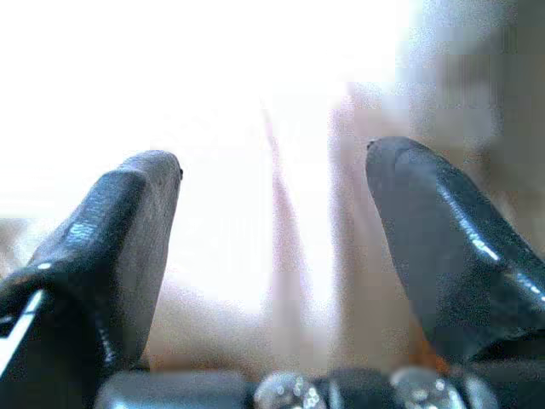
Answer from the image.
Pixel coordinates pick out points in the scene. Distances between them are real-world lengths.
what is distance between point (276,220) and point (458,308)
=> approx 11 cm
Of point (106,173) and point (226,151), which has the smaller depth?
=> Should be point (106,173).
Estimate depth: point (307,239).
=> That's 16 cm.
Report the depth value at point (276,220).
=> Around 16 cm.
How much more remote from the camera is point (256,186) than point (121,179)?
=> Something like 10 cm.
